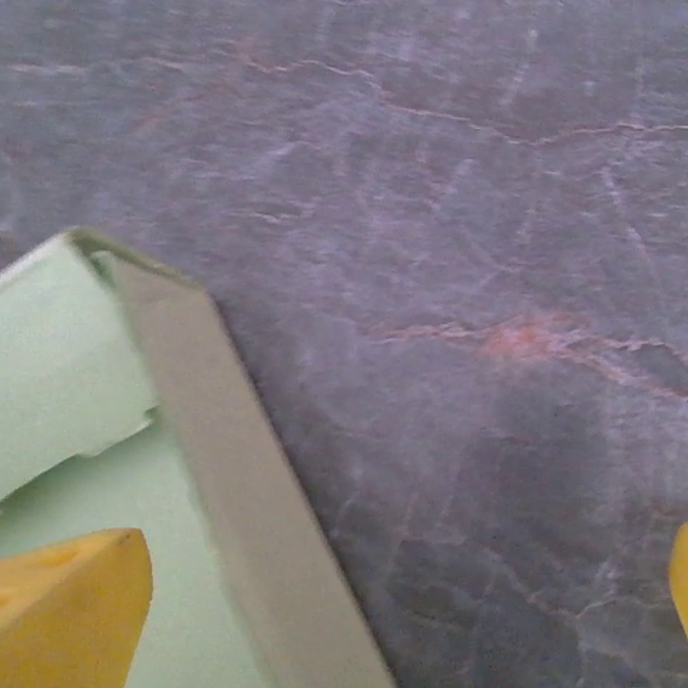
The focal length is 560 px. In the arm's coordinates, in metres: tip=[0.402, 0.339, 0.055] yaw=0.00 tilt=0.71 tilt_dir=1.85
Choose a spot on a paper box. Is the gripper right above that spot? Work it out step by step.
Paper box: at (102, 407)
Spot straight below the gripper: (441, 530)
Offset right in the picture ≈ -0.071 m
Offset up in the picture ≈ 0.027 m
Picture right, in the arm's axes = (cos(yaw), sin(yaw)) = (cos(0.00), sin(0.00)) = (1.000, 0.000)
Picture up, in the arm's axes = (-sin(yaw), cos(yaw)) = (0.000, 1.000)
Move = offset right × picture right + offset up × picture up = -0.071 × (1.000, 0.000) + 0.027 × (0.000, 1.000) = (-0.071, 0.027) m
Target = tip + move = (0.402, 0.339) + (-0.071, 0.027) = (0.331, 0.366) m
Length of the move = √((-0.071)² + 0.027²) = 0.076 m
Lined up (within 0.02 m)? 0.076 ≥ 0.02, so no
